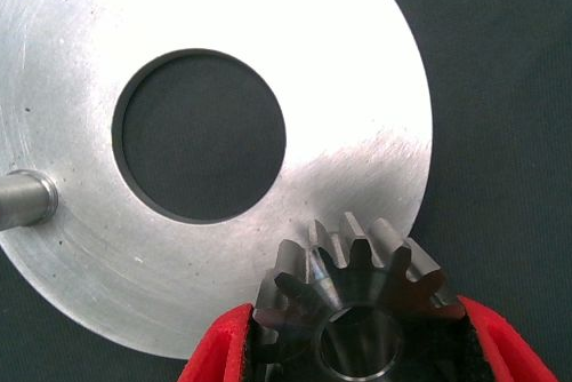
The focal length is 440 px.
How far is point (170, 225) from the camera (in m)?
0.135
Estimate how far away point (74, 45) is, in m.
0.126
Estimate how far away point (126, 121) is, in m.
0.135
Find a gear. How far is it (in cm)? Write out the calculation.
Pixel: (347, 303)
Edges: (260, 287), (419, 354)
Size in pixels = √((419 − 260)² + (354 − 287)²) = 173 px
Actual size ≈ 3.4 cm
Distance from the camera = focal length × actual size / size in pixels = 440 × 3.4 / 173 = 8.6 cm
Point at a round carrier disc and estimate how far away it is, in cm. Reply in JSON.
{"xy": [94, 6], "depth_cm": 12.5}
